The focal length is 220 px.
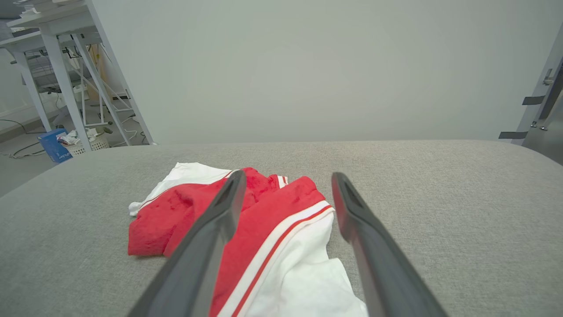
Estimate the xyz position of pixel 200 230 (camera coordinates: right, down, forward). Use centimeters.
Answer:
(-2.8, 2.5, 7.5)

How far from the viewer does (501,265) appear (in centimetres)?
18.7

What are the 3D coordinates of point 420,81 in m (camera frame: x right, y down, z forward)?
(0.342, -0.188, 0.526)

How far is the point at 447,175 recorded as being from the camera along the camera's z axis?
30.7cm

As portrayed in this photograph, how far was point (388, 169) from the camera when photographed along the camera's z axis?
331 millimetres

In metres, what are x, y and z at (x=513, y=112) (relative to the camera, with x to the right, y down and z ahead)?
(0.576, -0.113, 0.513)

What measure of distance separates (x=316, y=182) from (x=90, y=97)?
276.9 cm

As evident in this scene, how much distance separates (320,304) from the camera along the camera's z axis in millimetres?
153

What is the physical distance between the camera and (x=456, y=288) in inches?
6.90

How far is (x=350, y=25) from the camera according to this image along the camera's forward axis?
497 millimetres

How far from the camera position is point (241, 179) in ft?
0.35

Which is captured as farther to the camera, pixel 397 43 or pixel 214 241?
pixel 397 43

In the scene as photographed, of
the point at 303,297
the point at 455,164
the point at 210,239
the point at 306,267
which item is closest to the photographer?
the point at 210,239

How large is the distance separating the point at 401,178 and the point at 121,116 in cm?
271.1

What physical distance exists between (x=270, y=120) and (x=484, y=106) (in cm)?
56.1

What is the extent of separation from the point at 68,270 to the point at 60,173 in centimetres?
34.4

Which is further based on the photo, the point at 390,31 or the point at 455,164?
the point at 390,31

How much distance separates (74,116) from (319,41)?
1224mm

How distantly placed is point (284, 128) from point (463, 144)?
17.36 inches

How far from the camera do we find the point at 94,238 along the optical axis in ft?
0.89

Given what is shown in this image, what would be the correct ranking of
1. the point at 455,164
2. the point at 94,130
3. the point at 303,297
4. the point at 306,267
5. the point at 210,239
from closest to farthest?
the point at 210,239, the point at 303,297, the point at 306,267, the point at 455,164, the point at 94,130

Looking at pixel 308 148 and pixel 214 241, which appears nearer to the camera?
pixel 214 241

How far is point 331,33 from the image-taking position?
0.52 m
